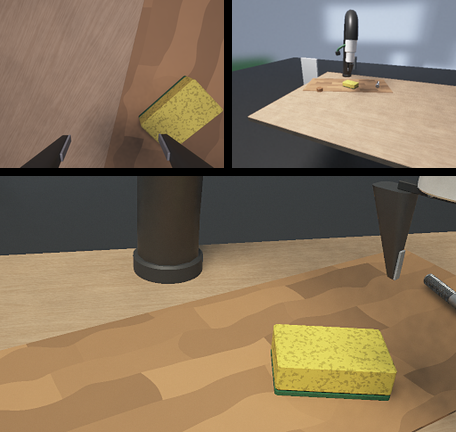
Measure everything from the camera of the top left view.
The sponge @ column 180, row 111 sits twenty-three centimetres from the camera.
Seen from the camera, of the spot at pixel column 84, row 15 and the spot at pixel column 33, row 115 the further one is the spot at pixel column 33, row 115.
The depth of the spot at pixel column 150, row 100 is twenty-seven centimetres.
The depth at the spot at pixel column 178, row 53 is twenty-five centimetres.
The spot at pixel column 89, row 69 lies at roughly twenty-six centimetres from the camera.
Along the camera's viewing axis, the spot at pixel column 16, row 6 is twenty-four centimetres out.
In this image, the depth of the spot at pixel column 186, row 61 is roughly twenty-five centimetres.
